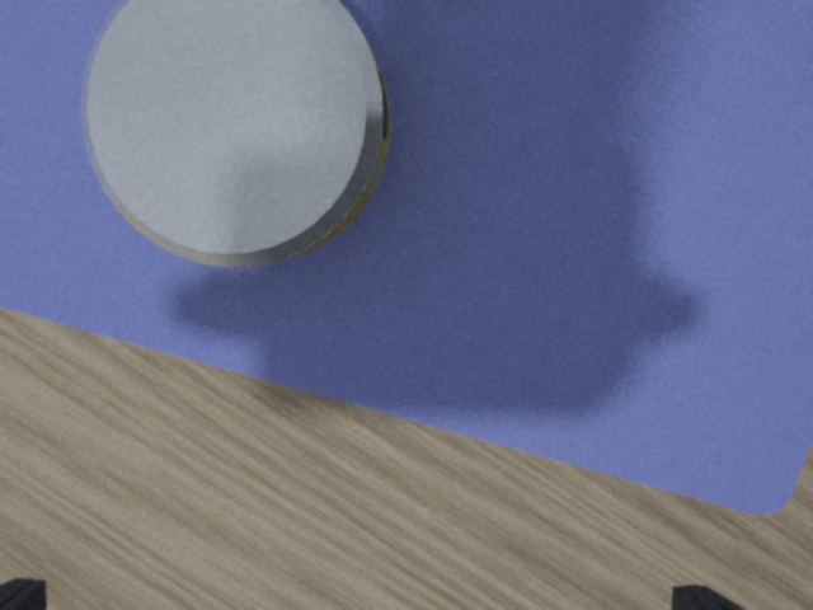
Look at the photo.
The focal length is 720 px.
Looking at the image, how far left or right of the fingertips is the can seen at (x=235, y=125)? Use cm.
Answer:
Close to 4.1cm to the left.
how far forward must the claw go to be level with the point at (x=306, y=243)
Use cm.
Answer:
About 10.0cm.
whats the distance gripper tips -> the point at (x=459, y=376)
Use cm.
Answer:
Close to 13.2cm.
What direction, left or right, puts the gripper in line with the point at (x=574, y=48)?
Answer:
That's right.
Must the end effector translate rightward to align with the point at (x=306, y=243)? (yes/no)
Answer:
no
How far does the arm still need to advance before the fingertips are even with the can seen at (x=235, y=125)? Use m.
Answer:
It's 0.097m.
